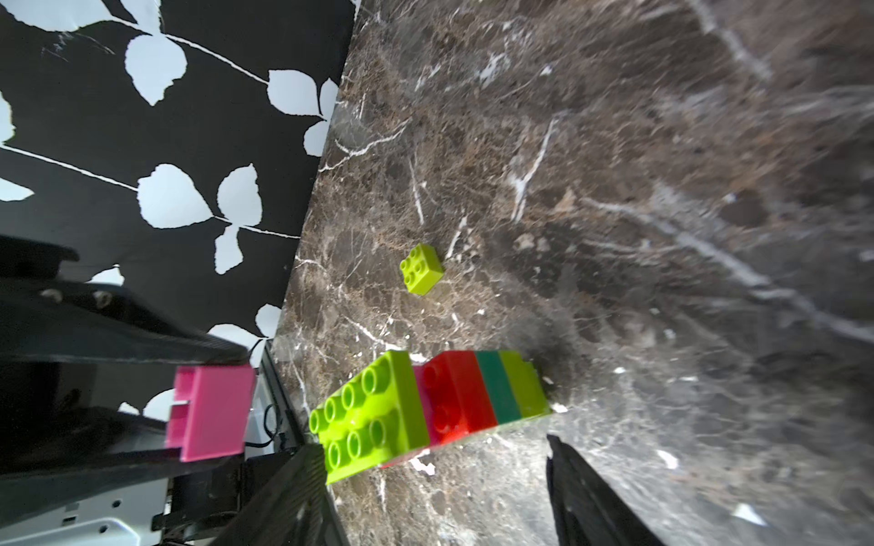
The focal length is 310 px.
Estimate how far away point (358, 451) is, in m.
0.107
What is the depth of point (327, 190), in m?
0.529
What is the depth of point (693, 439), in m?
0.139
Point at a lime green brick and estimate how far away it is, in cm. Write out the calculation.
Position in the image: (368, 425)
Endpoints: (352, 378), (384, 462)
Span in the image = sqrt((384 - 352)^2 + (462 - 378)^2) = 90 px
True span: about 3.3 cm
Depth = focal length * true span / span in the image = 310 * 3.3 / 90 = 11.4 cm
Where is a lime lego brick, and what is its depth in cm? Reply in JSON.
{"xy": [523, 378], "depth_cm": 17.4}
